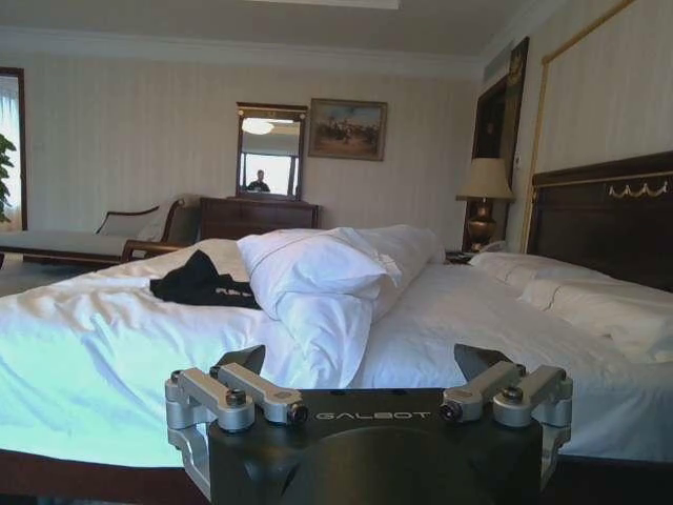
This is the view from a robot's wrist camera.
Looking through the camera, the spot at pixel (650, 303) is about 119.3 cm away.
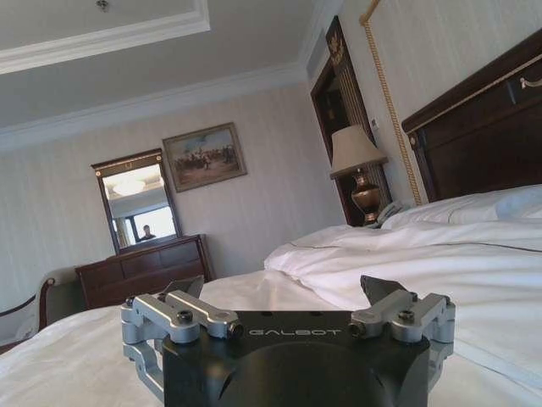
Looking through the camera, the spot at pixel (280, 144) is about 368.8 cm away.
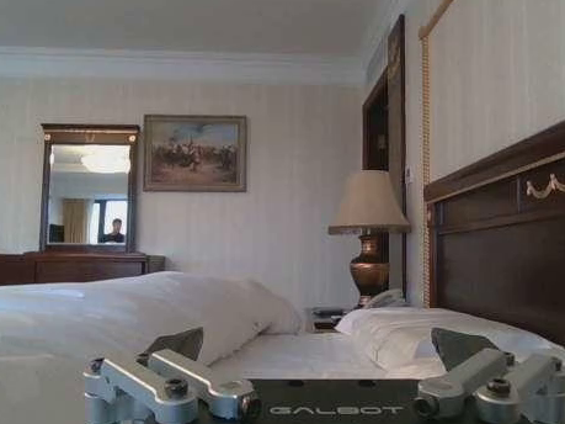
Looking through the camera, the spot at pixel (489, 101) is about 161.3 cm away.
